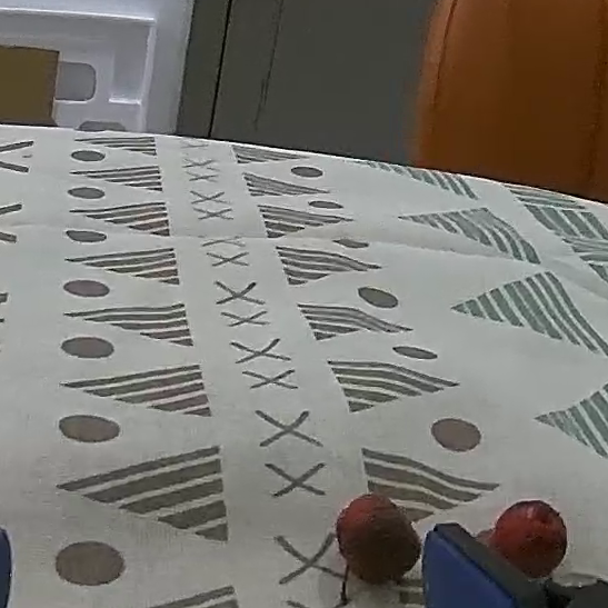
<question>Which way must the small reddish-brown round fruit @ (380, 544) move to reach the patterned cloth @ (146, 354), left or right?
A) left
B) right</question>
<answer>A) left</answer>
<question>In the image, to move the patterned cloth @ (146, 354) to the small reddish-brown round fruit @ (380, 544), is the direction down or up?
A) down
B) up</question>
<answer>A) down</answer>
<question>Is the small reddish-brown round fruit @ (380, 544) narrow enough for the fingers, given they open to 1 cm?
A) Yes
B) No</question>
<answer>B) No</answer>
